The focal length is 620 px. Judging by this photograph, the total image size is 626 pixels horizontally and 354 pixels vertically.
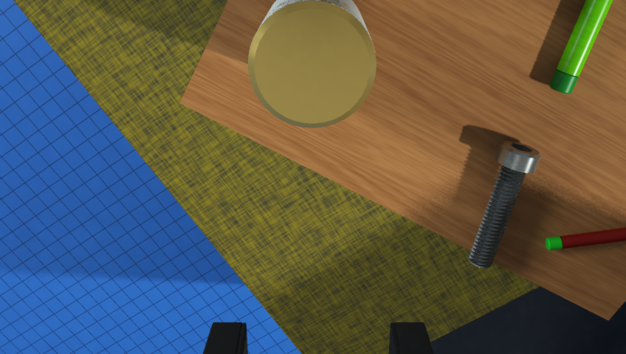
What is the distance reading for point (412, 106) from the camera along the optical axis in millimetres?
475

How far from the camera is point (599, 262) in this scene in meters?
0.525

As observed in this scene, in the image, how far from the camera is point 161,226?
46.94 inches

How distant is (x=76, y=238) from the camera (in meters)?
1.205

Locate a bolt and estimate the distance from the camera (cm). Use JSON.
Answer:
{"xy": [502, 199], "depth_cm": 47.8}

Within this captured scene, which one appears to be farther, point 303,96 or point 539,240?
point 539,240

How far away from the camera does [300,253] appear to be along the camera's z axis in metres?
0.525

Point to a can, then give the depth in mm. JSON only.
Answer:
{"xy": [312, 61], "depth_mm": 352}

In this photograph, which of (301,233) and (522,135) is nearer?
(522,135)

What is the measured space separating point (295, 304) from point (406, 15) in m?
0.262

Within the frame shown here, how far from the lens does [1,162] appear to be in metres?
1.147

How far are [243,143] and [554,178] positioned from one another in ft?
0.817

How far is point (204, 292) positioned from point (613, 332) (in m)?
0.745

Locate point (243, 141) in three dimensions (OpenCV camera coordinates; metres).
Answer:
(-0.055, -0.028, 0.488)

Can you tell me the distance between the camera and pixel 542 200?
1.652 ft

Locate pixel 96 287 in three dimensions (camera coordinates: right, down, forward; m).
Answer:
(-0.435, 0.222, 1.247)

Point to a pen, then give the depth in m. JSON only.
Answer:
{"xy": [586, 239], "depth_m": 0.505}

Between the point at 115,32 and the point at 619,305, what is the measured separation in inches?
18.67

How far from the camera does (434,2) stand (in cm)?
44.5

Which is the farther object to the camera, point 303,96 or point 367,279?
point 367,279
